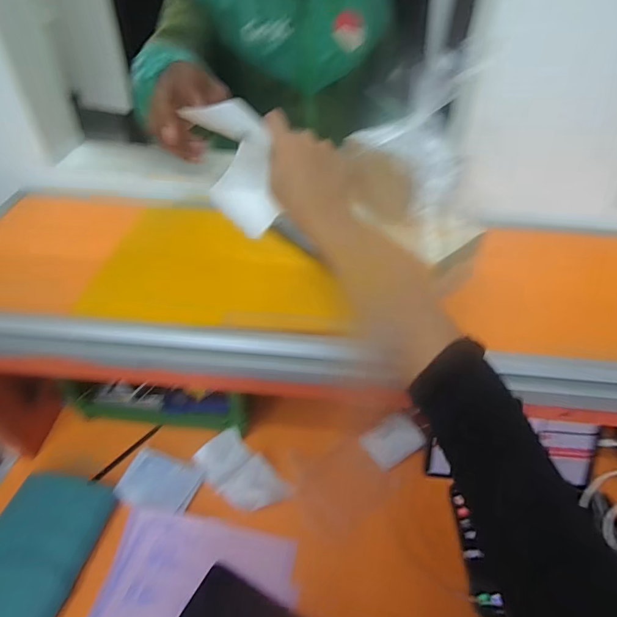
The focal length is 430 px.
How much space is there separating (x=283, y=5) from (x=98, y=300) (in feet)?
2.462

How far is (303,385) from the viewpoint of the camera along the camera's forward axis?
0.685m

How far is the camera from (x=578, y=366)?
24.49 inches

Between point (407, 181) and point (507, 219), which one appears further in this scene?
point (507, 219)

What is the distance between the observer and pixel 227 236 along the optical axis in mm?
571

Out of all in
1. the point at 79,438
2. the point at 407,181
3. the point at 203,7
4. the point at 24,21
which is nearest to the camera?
the point at 407,181

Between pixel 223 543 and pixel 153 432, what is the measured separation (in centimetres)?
23.6

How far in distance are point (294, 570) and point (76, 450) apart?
0.402 metres

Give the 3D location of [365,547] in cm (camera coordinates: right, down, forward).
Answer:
(8.0, 33.4, 59.8)

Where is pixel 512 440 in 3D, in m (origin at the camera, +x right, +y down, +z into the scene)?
(0.143, 0.092, 0.301)

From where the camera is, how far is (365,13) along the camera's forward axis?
0.917 m

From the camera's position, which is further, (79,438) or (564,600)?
(79,438)

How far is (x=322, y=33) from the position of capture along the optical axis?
900 mm

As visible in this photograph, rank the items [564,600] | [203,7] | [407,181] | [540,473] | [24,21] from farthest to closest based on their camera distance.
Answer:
[203,7] → [24,21] → [407,181] → [540,473] → [564,600]

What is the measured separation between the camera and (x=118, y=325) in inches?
20.47

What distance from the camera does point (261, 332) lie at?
641 millimetres

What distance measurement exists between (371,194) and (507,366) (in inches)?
13.74

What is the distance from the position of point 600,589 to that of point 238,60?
3.150ft

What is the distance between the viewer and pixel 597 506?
634 mm

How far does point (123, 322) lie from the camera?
1.720 ft

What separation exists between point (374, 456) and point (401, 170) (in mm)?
423

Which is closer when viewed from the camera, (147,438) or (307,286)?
(307,286)

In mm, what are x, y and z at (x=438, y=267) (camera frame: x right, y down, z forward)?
(144, -45, 474)
